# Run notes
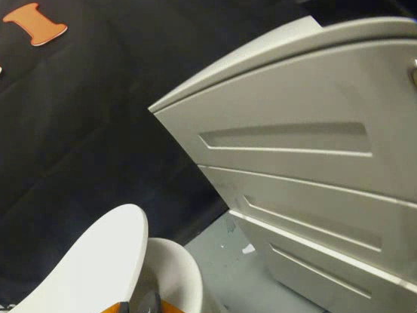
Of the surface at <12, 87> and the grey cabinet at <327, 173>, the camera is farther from the surface at <12, 87>.
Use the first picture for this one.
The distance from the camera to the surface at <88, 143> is 89.6 cm.
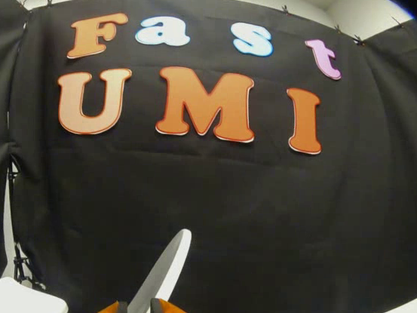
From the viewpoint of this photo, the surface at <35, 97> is 105.2 cm away.
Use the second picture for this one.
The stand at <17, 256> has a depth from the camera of 89.5 cm.
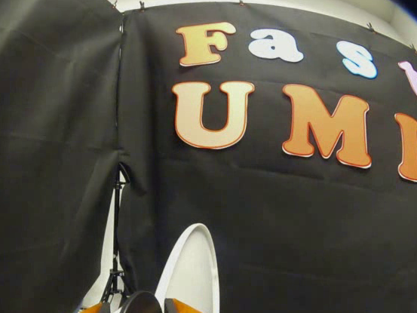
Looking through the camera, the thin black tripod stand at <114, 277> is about 106.0 cm away.
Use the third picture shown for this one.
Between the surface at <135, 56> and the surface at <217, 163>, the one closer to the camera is the surface at <217, 163>.
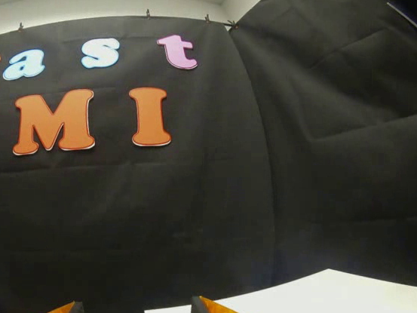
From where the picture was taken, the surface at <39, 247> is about 89.2 cm away.
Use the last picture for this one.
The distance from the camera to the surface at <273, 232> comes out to 119.4 cm.
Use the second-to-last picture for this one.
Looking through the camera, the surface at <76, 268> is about 78.3 cm away.
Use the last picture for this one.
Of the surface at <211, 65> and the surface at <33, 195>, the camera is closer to the surface at <33, 195>.
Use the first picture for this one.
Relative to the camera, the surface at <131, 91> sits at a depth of 93.8 cm.
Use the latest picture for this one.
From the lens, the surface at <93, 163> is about 104.5 cm away.
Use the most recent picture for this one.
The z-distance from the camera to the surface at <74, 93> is 110.0 cm.
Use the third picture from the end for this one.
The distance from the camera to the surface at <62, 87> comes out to 104.1 cm.
